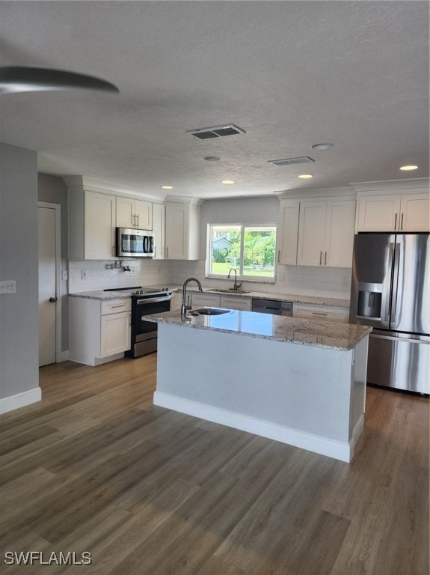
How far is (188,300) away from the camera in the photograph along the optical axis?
6102mm

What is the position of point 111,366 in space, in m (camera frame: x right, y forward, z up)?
(-1.35, 4.97, -1.03)

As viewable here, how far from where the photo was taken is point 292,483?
252 cm

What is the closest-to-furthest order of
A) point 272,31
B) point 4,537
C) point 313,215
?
point 272,31 → point 4,537 → point 313,215

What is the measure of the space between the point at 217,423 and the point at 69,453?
1.24m

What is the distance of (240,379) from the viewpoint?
3285 millimetres

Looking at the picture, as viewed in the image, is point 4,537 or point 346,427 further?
point 346,427

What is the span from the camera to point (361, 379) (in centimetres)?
319

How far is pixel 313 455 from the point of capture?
2.88 meters

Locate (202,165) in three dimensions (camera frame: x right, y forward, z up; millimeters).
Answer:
(-129, 3857, 1230)

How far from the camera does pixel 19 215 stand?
3443 mm

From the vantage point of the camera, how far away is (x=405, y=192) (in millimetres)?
4324

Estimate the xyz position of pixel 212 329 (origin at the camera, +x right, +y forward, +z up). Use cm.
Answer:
(-2, 311, -34)

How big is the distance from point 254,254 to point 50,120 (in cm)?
399

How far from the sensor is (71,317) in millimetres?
5082

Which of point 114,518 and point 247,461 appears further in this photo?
point 247,461

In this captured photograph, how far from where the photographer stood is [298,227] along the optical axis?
5289 millimetres

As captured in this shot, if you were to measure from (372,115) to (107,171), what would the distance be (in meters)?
2.94

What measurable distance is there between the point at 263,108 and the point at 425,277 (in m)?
2.79

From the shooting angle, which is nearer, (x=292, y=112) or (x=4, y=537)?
(x=4, y=537)

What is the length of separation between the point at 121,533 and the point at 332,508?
4.02 ft

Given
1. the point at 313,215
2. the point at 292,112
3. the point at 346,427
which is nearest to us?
the point at 292,112

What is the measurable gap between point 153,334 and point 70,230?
185 centimetres
